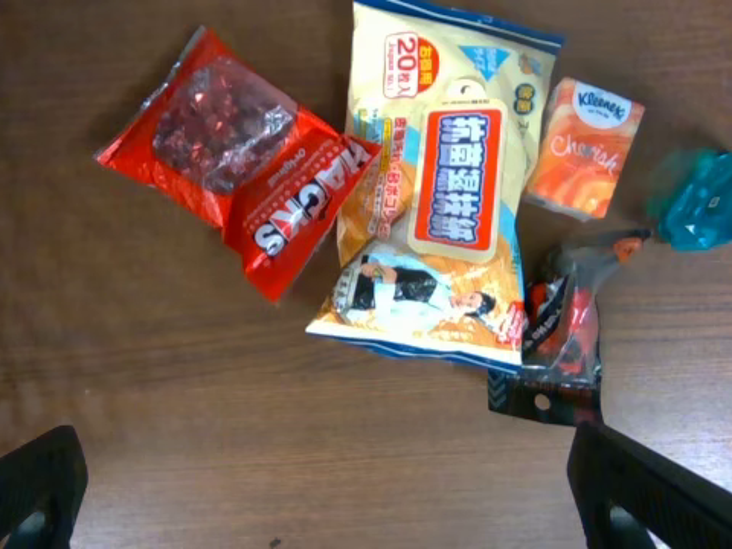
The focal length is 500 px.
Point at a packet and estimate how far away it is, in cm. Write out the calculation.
Location: (223, 144)
Edge pixels: (159, 90), (330, 227)
Size in the image = √((330 − 159)² + (227 − 90)²) = 219 px
Physical size ≈ 13.8 cm
Depth = focal length × physical size ÷ size in the image = 500 × 13.8 ÷ 219 = 31.5 cm
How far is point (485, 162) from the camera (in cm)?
28.8
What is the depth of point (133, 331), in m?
0.338
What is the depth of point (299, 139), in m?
0.305
